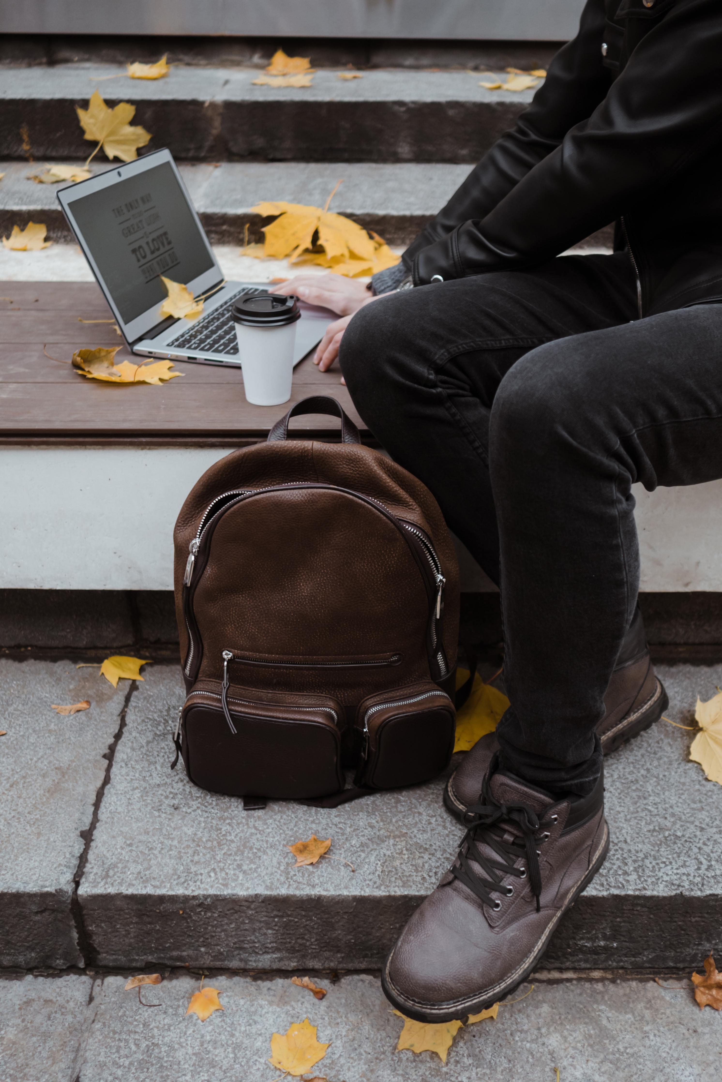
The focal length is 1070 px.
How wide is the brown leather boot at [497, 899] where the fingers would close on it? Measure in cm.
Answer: About 10.7 cm.
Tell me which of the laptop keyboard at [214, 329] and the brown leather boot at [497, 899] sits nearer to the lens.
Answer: The brown leather boot, I think.
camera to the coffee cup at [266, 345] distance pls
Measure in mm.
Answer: Roughly 1100 mm from the viewpoint.
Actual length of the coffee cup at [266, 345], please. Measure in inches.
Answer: My estimate is 4.5 in.
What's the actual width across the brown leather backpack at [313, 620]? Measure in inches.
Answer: I'd put it at 10.3 in.
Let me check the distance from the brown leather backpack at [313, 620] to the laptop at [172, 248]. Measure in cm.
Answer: They're about 59.7 cm apart.
